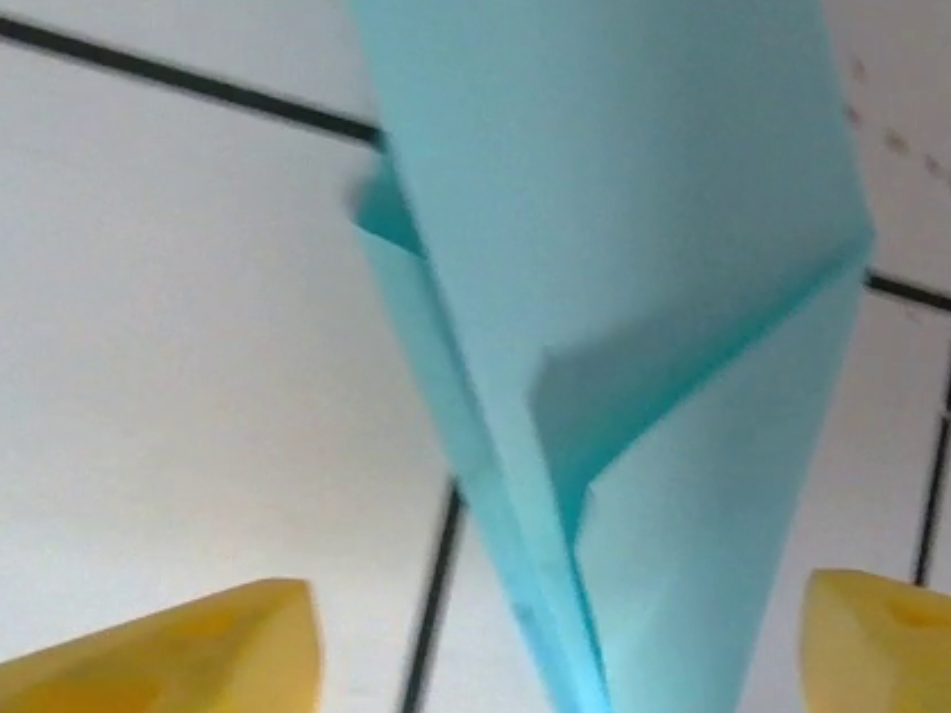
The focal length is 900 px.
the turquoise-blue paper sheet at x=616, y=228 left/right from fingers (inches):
right by 0.5
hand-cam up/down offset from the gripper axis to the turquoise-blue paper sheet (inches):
up by 0.4
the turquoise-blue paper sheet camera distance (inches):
6.4
